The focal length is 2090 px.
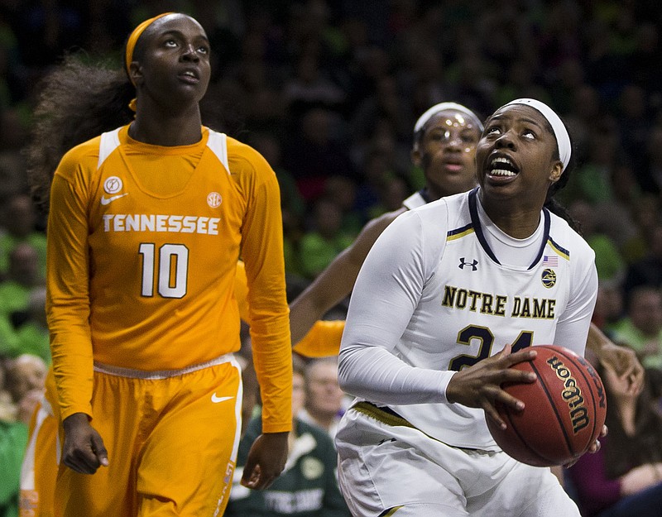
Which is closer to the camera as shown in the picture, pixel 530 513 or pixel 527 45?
pixel 530 513

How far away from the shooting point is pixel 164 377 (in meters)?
6.47

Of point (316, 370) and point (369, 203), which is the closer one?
point (316, 370)

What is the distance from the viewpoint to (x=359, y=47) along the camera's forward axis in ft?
70.0

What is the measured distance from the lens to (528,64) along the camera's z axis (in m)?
21.3

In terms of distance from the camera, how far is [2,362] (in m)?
12.0

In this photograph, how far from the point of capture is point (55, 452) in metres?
6.89

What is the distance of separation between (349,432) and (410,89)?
14.3 meters

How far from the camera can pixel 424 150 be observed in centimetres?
879

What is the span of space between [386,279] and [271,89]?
45.9 feet

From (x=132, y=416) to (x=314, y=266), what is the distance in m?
10.1

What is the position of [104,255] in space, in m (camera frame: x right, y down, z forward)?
(-0.70, -0.01, 6.44)

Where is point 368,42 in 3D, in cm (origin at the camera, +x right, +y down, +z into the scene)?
(40, -231, 2231)

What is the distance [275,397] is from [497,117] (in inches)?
47.1

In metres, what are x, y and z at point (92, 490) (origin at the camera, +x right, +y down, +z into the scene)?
(-0.72, 0.70, 6.31)

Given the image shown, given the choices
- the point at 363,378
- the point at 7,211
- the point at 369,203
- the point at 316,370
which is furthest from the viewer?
the point at 369,203

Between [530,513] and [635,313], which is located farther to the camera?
[635,313]

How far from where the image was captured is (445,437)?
239 inches

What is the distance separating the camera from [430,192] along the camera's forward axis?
8593 mm

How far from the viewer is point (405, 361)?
6031mm

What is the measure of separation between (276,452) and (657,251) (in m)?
11.5

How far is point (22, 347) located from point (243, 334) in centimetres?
249

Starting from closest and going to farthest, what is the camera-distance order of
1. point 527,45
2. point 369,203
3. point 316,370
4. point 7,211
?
point 316,370
point 7,211
point 369,203
point 527,45
